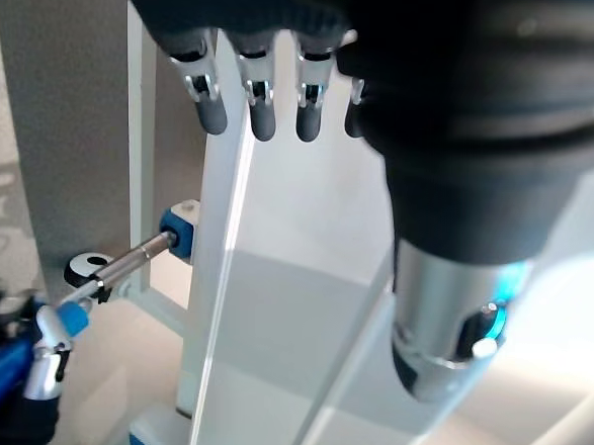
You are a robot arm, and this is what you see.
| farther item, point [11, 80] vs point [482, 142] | point [11, 80] |
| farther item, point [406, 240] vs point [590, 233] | point [590, 233] |
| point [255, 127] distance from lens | 182 millimeters |
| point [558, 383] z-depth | 193 millimeters |
